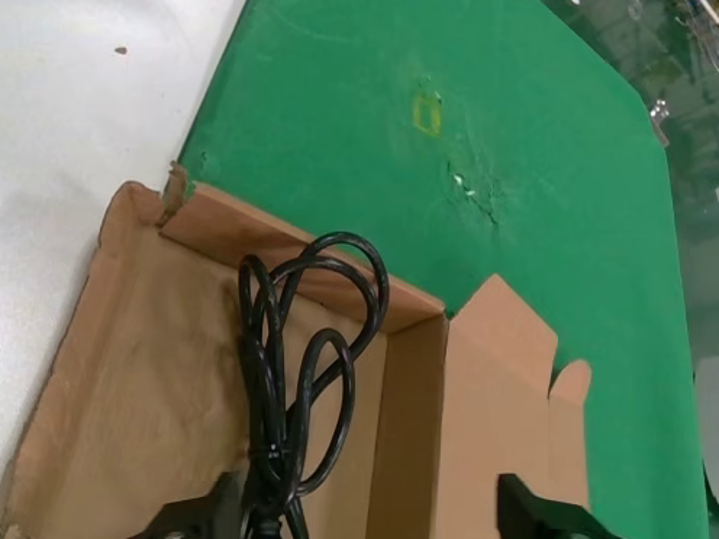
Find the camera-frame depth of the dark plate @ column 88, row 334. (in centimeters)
No dark plate in this image
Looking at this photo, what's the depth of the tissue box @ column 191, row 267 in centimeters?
No tissue box visible
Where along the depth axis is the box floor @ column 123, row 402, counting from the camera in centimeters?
27.1
